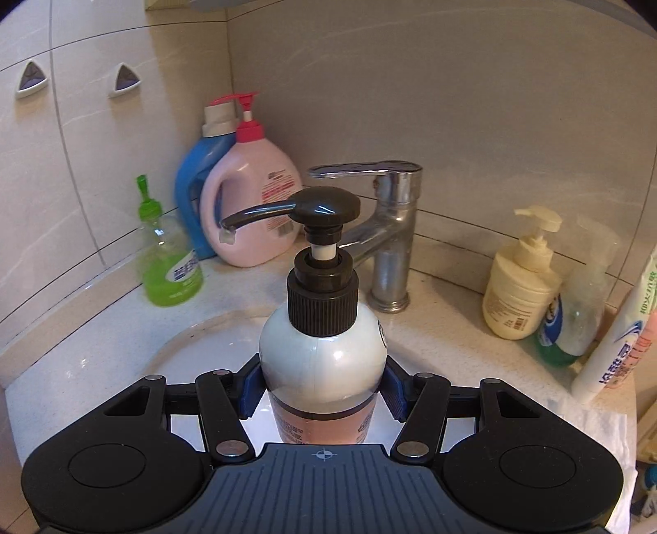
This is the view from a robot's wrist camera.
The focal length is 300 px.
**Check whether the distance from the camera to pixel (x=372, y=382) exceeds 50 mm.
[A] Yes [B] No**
[A] Yes

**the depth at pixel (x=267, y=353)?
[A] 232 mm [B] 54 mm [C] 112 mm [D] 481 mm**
[C] 112 mm

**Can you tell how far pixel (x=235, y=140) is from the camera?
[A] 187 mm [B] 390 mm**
[B] 390 mm

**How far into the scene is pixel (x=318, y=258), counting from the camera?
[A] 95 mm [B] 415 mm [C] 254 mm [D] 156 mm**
[A] 95 mm

